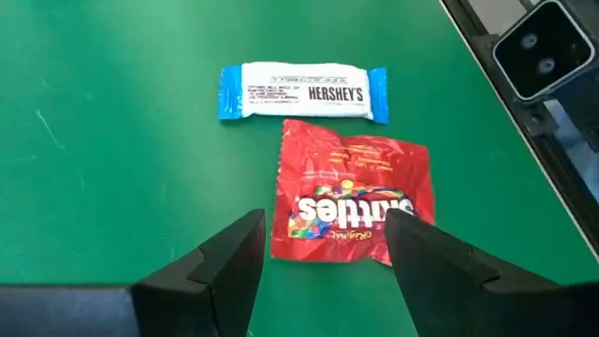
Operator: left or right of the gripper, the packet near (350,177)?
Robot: Right
